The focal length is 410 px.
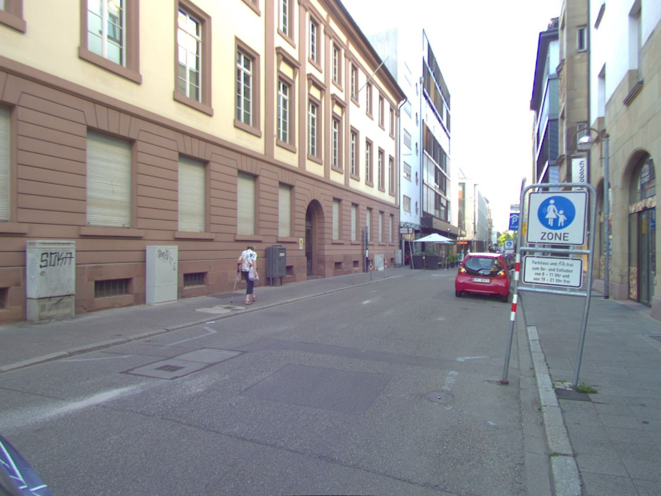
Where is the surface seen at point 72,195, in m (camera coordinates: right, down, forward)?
(-5.45, -1.08, 8.71)

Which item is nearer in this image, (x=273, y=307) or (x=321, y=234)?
(x=273, y=307)

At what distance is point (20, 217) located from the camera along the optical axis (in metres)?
7.77

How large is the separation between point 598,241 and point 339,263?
17976 millimetres

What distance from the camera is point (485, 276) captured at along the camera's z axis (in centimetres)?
1262

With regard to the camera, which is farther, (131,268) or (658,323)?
(131,268)

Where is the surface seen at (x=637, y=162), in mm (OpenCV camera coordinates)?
(7851, -2121, 10513)

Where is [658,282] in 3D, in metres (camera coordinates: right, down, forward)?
(7.48, 0.77, 9.38)

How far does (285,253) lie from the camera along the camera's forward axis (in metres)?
15.7

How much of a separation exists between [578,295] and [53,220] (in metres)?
14.0

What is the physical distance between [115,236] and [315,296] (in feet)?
20.5

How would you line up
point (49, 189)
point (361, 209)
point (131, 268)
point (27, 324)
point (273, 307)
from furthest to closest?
point (361, 209) > point (273, 307) > point (131, 268) > point (49, 189) > point (27, 324)

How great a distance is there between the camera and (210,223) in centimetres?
1274

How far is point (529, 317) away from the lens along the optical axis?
9.65 meters

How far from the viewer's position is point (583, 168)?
15.8 meters

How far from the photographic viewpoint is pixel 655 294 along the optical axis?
31.4ft

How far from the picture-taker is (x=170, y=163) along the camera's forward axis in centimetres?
1118

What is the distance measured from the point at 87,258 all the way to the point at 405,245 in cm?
2934

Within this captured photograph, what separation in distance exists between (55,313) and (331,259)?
14.1 m

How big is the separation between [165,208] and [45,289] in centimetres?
376

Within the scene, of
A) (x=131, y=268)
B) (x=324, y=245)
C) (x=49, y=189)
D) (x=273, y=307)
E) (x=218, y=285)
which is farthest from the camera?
(x=324, y=245)

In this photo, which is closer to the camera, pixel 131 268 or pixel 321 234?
pixel 131 268

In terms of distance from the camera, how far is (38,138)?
8.05 meters
